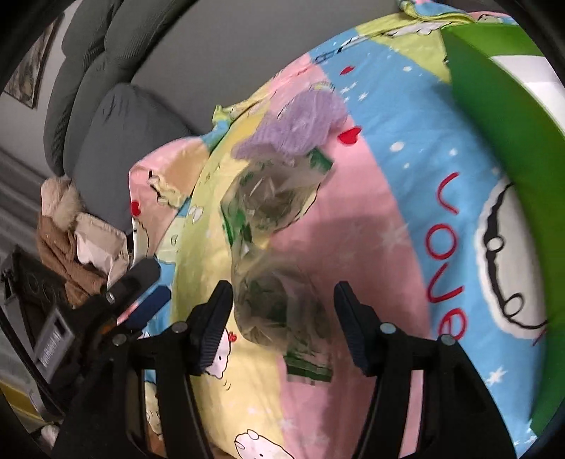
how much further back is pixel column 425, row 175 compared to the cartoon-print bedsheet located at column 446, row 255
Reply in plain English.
The additional distance from the camera to pixel column 425, row 175, beyond the cartoon-print bedsheet located at column 446, row 255, is 2.5 cm.
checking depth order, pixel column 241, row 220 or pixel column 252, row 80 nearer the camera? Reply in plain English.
For pixel column 241, row 220 versus pixel column 252, row 80, closer to the camera is pixel column 241, row 220.
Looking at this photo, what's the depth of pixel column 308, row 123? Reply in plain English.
The camera sees pixel column 308, row 123 at a depth of 15.2 cm.
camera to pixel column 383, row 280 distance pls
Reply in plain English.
The photo places pixel column 383, row 280 at a depth of 12.6 cm.
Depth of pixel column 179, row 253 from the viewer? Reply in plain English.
In camera coordinates, pixel column 179, row 253 has a depth of 35.9 cm.
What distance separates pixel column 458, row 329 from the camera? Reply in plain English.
From where the picture was taken, pixel column 458, row 329 is about 8.1 cm away.
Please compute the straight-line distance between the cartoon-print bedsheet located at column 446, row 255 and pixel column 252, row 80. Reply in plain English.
A straight line from the cartoon-print bedsheet located at column 446, row 255 to pixel column 252, row 80 would be 52.5 cm long.
